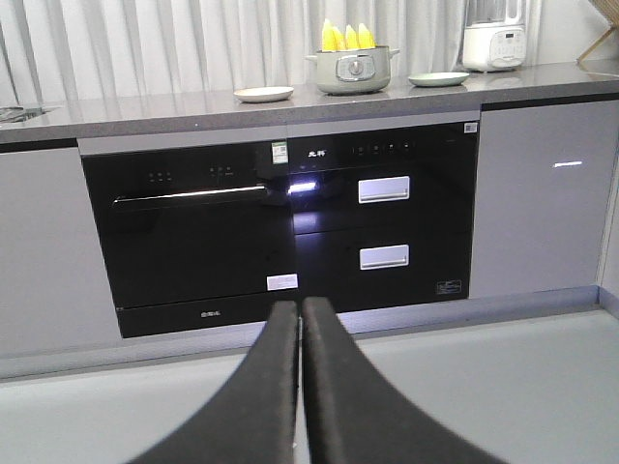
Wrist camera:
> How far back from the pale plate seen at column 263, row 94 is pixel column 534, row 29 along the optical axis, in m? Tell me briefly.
0.38m more distance.
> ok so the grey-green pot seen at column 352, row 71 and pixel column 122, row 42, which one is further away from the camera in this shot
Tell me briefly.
It's pixel column 122, row 42.
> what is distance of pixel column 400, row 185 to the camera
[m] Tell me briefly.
It's roughly 1.50m from the lens.
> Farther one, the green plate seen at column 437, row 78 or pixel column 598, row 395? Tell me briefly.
The green plate seen at column 437, row 78 lies farther out.
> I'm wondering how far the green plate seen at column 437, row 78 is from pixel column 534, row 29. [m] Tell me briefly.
About 0.64m apart.
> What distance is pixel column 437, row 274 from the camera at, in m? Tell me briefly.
Roughly 1.70m from the viewpoint.
